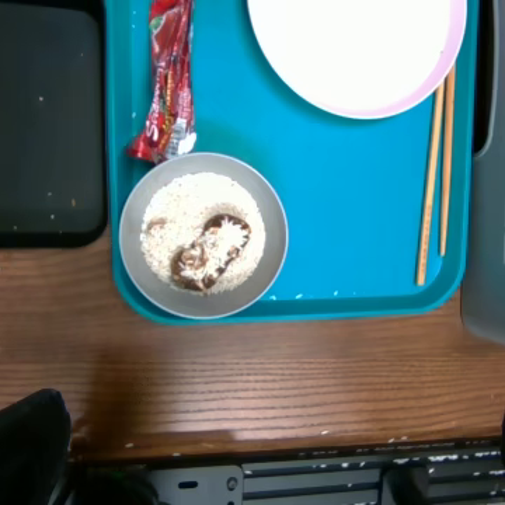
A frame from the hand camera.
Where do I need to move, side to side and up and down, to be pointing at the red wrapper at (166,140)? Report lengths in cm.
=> 8.6cm to the left and 0.2cm up
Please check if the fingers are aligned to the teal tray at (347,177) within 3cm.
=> no
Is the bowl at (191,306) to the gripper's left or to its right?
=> left
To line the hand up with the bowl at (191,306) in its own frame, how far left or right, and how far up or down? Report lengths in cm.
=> 7.1cm to the left and 11.1cm down
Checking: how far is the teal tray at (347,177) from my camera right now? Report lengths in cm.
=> 39.4cm
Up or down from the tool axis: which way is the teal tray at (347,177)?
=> down
